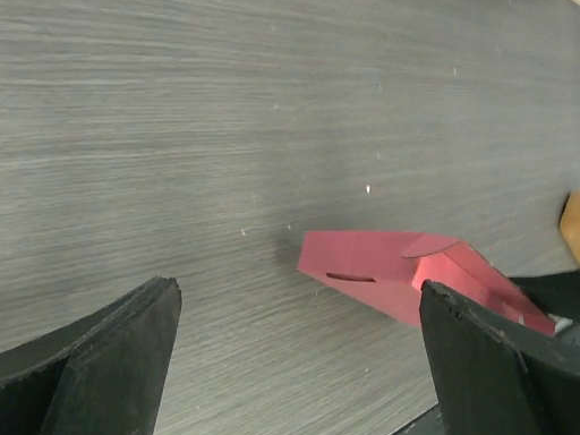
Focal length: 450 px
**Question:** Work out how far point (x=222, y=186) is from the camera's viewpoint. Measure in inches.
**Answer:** ~10.4 inches.

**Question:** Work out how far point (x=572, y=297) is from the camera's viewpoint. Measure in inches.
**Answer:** ~8.5 inches.

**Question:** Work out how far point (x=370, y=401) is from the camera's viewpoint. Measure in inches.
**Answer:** ~12.7 inches.

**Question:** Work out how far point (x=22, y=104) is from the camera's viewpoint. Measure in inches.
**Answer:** ~8.1 inches.

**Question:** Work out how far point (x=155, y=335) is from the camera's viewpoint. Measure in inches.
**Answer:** ~5.0 inches.

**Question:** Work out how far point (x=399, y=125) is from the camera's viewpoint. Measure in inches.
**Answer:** ~14.4 inches.

